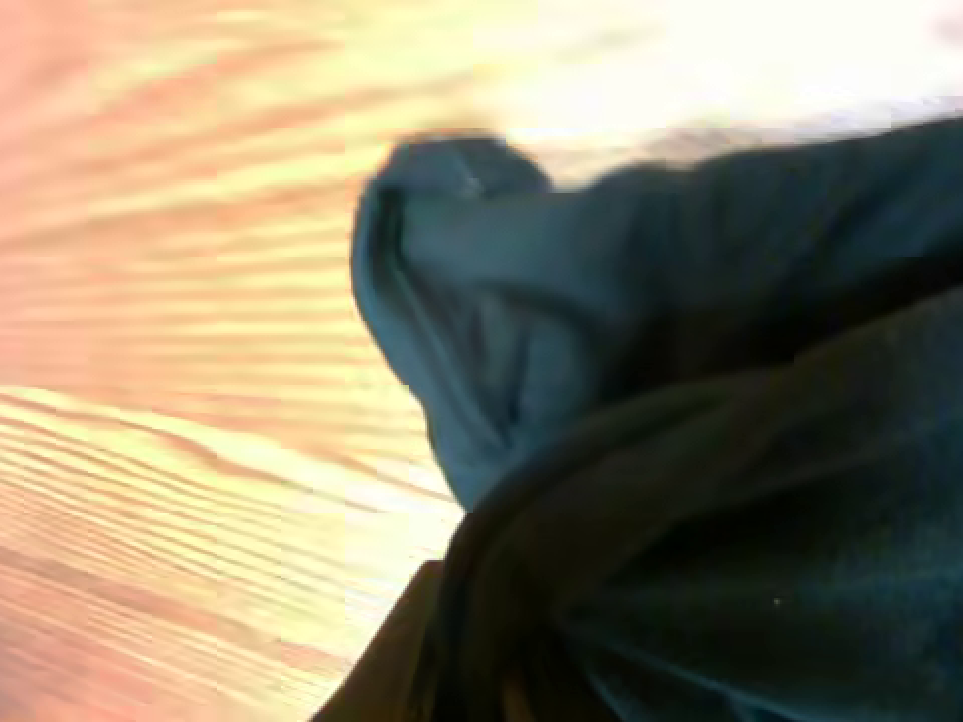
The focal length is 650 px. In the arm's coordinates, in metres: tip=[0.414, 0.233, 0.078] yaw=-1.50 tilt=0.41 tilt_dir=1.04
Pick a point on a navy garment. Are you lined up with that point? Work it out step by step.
Navy garment: at (751, 359)
Going straight down, the gripper lands at: (566, 448)
Gap right in the picture ≈ 0.041 m
Gap up in the picture ≈ 0.024 m
Picture right, in the arm's axes = (cos(yaw), sin(yaw)) = (cos(-1.50), sin(-1.50)) = (0.071, -0.997)
Picture up, in the arm's axes = (-sin(yaw), cos(yaw)) = (0.997, 0.071)
Move = gap right * picture right + gap up * picture up = 0.041 * (0.071, -0.997) + 0.024 * (0.997, 0.071) = (0.027, -0.039) m
Goal = tip + move = (0.414, 0.233) + (0.027, -0.039) = (0.441, 0.194) m
Length of the move = sqrt(0.027^2 + (-0.039)^2) = 0.047 m
Lined up (within 0.02 m)? 0.047 >= 0.02, so no
